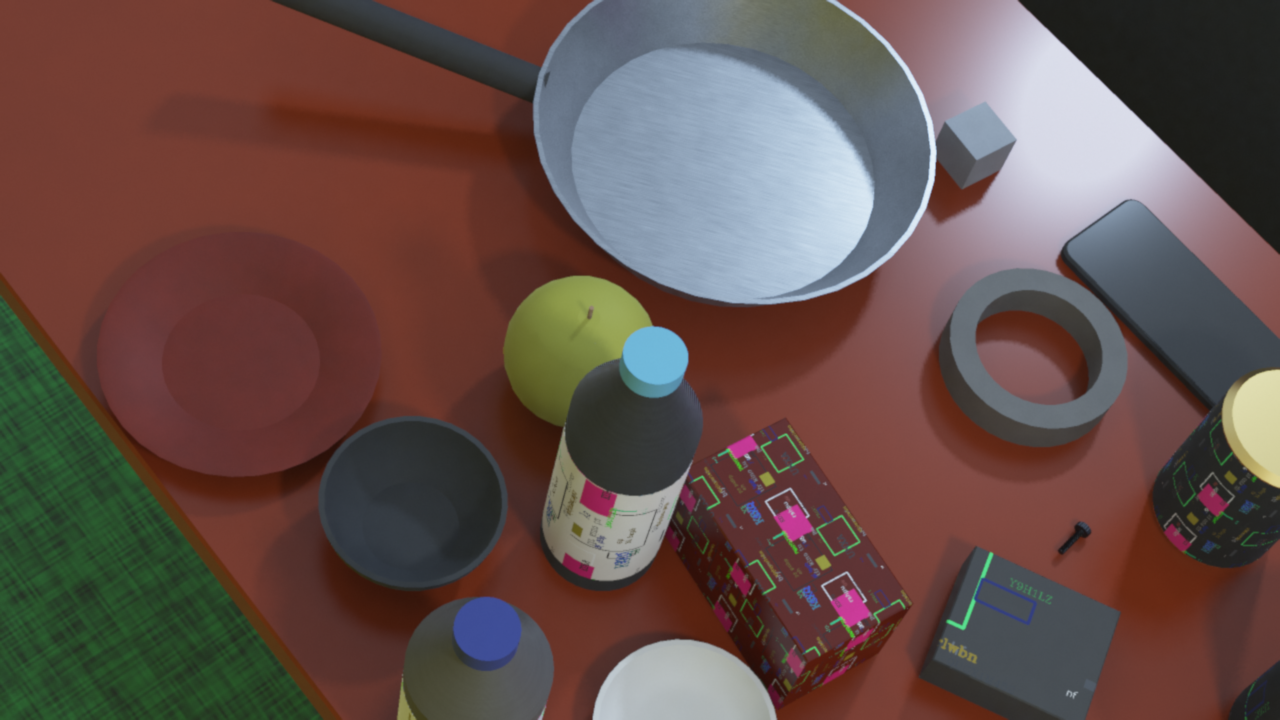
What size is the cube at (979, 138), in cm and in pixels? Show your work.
Real size ≈ 4.3 cm
Edge pixels: (945, 167), (1001, 122)
Size in pixels = √((1001 − 945)² + (167 − 122)²) = 72 px
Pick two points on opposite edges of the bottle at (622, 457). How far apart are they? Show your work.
Real size ≈ 6.3 cm
Edge pixels: (562, 438), (685, 478)
Size in pixels = √((685 − 562)² + (478 − 438)²) = 129 px
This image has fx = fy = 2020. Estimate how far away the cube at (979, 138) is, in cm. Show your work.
Depth = focal length × real size ÷ size in pixels = 2020 × 4.3 ÷ 72 = 120.6 cm
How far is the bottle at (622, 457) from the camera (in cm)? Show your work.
Depth = focal length × real size ÷ size in pixels = 2020 × 6.3 ÷ 129 = 98.7 cm
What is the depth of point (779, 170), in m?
1.225
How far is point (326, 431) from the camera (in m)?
1.087
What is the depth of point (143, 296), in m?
1.111
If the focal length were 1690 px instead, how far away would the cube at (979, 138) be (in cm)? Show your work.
Depth = focal length × real size ÷ size in pixels = 1690 × 4.3 ÷ 72 = 100.9 cm
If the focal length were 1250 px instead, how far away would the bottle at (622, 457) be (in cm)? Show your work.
Depth = focal length × real size ÷ size in pixels = 1250 × 6.3 ÷ 129 = 61.0 cm
